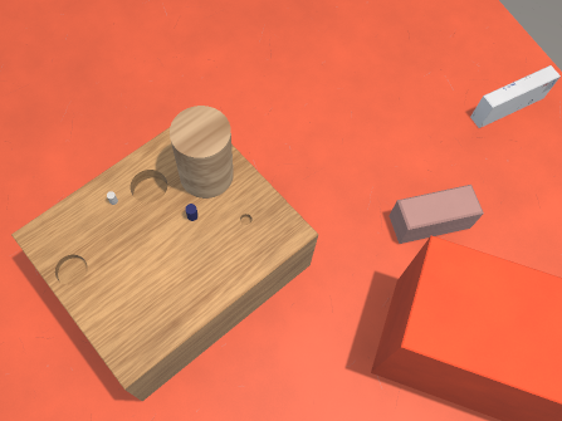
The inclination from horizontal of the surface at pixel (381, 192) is 0°.
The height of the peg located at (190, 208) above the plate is 1 centimetre.
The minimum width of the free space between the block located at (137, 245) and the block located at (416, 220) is 7 centimetres.
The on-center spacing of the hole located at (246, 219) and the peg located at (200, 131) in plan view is 4 centimetres.
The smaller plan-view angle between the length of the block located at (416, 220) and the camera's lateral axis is 14°.
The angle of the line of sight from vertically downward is 26°.
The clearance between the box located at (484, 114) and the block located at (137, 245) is 18 centimetres.
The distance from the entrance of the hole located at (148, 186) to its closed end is 1 centimetre.
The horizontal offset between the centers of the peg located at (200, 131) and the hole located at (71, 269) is 10 centimetres.
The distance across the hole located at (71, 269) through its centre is 2 centimetres.
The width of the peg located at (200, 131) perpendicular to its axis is 3 centimetres.
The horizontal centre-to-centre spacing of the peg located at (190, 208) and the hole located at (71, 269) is 8 centimetres.
